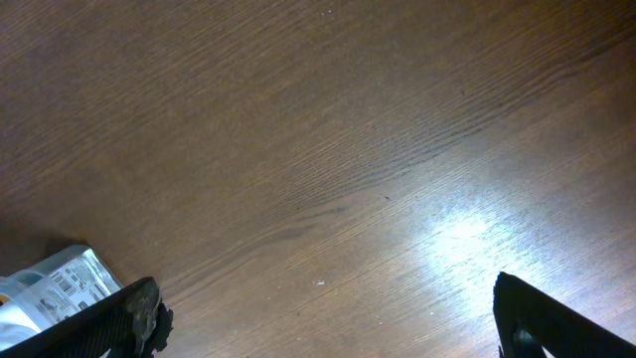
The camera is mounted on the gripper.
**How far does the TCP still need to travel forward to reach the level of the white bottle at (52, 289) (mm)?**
The gripper's remaining advance to be level with the white bottle at (52, 289) is 119mm.

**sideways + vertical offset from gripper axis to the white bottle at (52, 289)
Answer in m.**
In the gripper's frame, pointing the fingers straight at the white bottle at (52, 289) calls for a shift of 0.21m left and 0.11m down.

